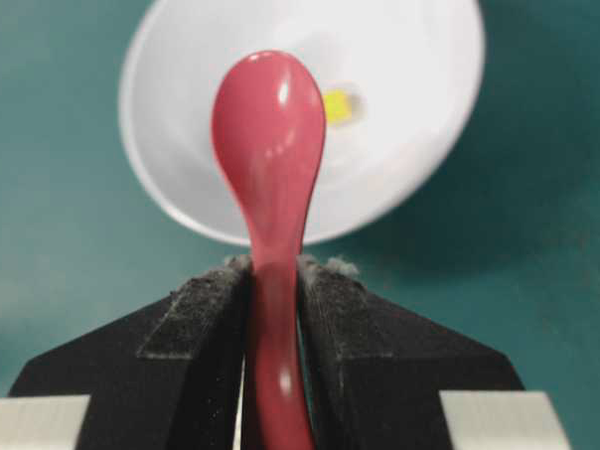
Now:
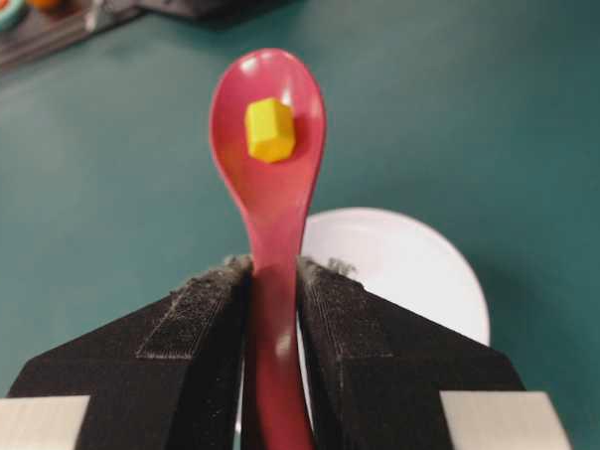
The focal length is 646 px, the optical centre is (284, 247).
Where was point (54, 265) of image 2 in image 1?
out of view
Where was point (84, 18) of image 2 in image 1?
out of view
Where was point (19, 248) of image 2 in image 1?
out of view
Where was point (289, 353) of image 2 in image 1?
moved
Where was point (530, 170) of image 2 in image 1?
out of view
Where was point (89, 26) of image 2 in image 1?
out of view
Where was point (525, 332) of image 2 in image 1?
[523, 71]
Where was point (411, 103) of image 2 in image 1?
out of view
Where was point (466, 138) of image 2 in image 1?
out of view
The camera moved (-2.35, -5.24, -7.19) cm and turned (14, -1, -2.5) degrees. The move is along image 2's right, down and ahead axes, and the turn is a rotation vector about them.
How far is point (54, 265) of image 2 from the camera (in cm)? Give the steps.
In image 1: out of view, so can't triangulate
Estimated depth ≈ 52.7 cm
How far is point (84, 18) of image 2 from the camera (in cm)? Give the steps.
In image 1: out of view, so can't triangulate
Estimated depth ≈ 68.0 cm
